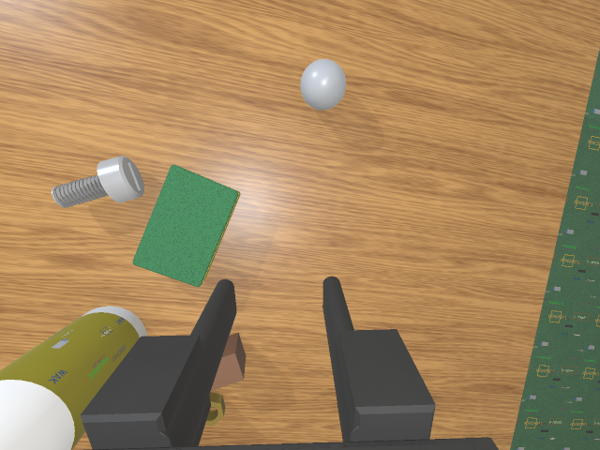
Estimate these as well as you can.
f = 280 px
excess range of the nut @ (217,412) relative to the bottle @ (63,380): 0.112 m
the ball @ (322,84) depth value: 0.239 m
the bolt @ (111,178) distance from lens: 0.226 m
distance the bolt @ (111,178) to the spot at (478,95): 0.376 m
the bottle @ (63,380) to the block @ (231,363) straight line: 0.121 m
sensor-to-sponge @ (186,226) distance: 0.247 m
